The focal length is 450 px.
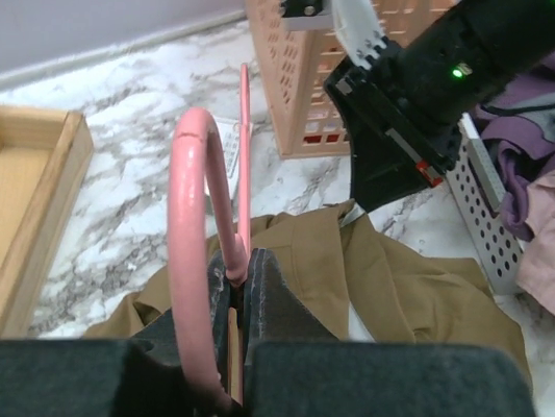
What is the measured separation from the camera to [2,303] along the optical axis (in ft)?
1.129

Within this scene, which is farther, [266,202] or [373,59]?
[266,202]

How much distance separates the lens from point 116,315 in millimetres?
381

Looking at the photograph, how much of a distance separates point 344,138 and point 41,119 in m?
0.328

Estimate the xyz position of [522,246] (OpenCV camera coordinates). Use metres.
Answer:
(0.210, 0.033, 0.389)

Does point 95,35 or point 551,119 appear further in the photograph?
point 95,35

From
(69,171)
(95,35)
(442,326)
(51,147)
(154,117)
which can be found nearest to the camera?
(442,326)

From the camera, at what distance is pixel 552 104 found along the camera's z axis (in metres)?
0.465

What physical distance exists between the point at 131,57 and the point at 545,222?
0.529m

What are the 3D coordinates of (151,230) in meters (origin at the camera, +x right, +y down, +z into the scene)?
(-0.128, 0.023, 0.455)

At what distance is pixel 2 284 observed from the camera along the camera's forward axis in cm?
35.2

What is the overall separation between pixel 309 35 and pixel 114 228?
265 mm

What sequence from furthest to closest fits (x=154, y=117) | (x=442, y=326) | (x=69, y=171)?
(x=154, y=117) > (x=69, y=171) > (x=442, y=326)

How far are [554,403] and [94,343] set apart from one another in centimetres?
47.3

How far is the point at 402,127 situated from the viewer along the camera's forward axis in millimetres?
280

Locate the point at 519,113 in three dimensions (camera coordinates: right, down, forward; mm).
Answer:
(250, -99, 466)

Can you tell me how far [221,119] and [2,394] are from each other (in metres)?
0.490

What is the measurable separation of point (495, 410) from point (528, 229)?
403 millimetres

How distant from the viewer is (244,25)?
67.8 cm

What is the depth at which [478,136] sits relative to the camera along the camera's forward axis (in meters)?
0.460

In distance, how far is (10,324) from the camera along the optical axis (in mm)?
355

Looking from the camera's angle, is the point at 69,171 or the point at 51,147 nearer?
the point at 69,171

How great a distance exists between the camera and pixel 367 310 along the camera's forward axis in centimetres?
40.6
